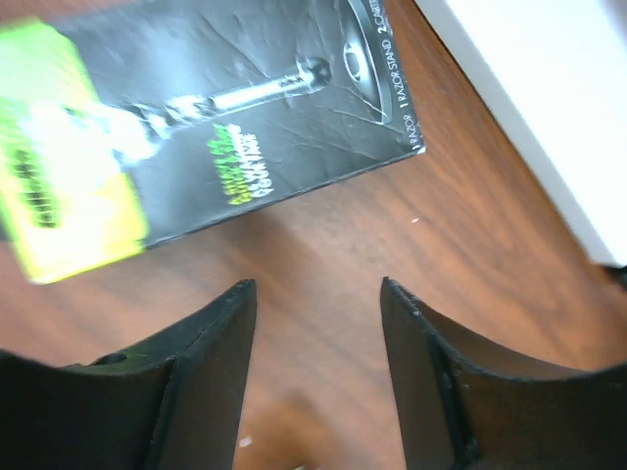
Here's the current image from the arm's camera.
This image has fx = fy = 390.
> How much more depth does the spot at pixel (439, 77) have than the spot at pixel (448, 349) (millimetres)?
156
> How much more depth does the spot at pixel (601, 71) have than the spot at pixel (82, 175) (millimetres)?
67
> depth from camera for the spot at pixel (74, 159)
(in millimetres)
158
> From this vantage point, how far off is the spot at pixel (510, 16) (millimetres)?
213
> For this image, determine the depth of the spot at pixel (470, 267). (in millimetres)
255
